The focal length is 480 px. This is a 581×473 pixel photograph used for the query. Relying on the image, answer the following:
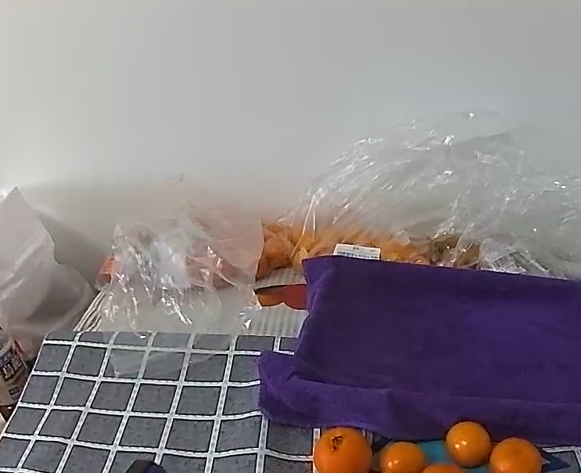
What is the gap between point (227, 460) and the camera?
1.094 ft

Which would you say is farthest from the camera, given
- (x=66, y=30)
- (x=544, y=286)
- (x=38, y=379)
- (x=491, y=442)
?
(x=66, y=30)

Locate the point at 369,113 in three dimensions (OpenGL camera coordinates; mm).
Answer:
(97, 162, -608)

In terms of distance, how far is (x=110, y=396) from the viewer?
0.405 meters

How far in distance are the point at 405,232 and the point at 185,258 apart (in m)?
0.266

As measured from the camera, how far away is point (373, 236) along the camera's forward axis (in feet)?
1.899

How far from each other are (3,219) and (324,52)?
1.506 feet

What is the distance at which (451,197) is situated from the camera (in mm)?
587

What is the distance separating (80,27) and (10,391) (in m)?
0.494

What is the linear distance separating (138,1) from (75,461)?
1.843 feet

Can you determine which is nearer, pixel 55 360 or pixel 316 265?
pixel 55 360

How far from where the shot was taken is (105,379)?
423 millimetres

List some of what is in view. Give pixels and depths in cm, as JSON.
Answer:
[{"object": "purple towel", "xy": [482, 354], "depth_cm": 41.9}]

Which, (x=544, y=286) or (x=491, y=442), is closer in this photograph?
(x=491, y=442)

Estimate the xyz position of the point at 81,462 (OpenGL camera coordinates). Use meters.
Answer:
(-0.178, -0.172, -0.336)

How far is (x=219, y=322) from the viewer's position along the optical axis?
0.471m

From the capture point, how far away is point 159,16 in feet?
1.950

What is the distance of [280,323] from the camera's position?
0.500 m
